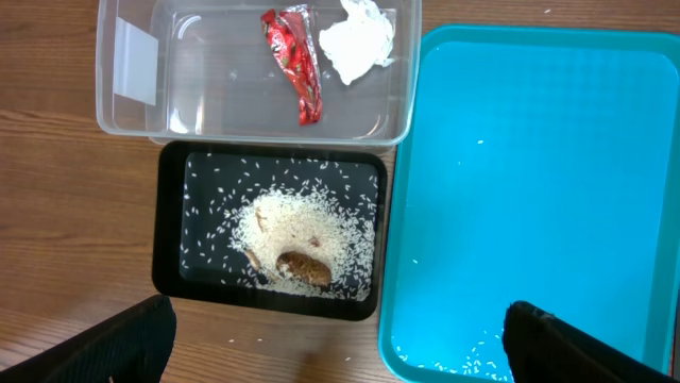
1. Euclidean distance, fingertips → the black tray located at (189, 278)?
15.9 inches
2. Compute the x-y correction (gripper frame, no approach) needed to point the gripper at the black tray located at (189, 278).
left 7.7 inches; down 8.7 inches
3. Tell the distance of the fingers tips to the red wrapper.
14.8 inches
